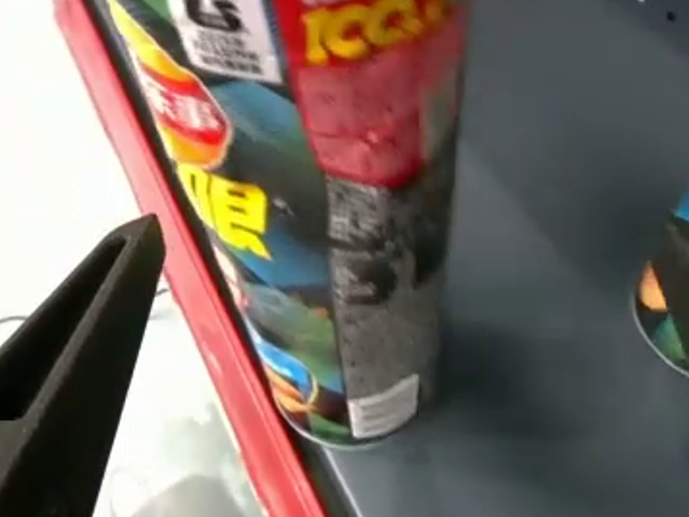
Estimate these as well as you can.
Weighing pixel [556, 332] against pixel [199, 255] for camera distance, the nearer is pixel [556, 332].
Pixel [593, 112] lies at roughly 30.5 cm from the camera.
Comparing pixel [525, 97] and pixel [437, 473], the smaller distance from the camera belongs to pixel [437, 473].
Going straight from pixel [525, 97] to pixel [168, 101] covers 24.1 cm.
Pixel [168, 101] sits 11.7 cm from the camera.
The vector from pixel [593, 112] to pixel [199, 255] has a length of 19.7 cm.
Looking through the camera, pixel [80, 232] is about 132.3 cm away.
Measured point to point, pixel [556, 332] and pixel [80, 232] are 125.5 cm apart.
